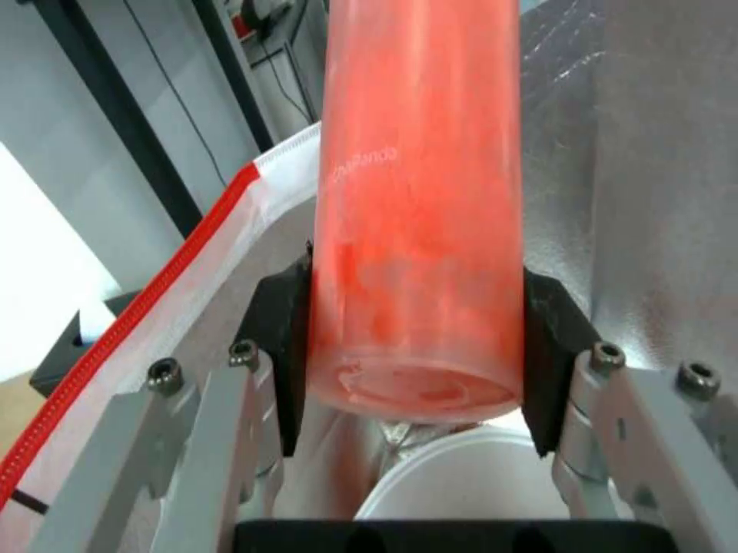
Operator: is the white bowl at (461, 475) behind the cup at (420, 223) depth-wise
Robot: Yes
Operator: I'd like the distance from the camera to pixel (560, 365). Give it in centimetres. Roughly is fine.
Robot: 8 cm
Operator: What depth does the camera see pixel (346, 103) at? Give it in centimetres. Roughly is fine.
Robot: 10 cm
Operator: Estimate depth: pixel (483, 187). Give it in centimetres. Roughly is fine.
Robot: 9 cm
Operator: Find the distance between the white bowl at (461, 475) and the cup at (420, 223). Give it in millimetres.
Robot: 240 mm
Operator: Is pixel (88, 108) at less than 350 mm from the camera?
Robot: No
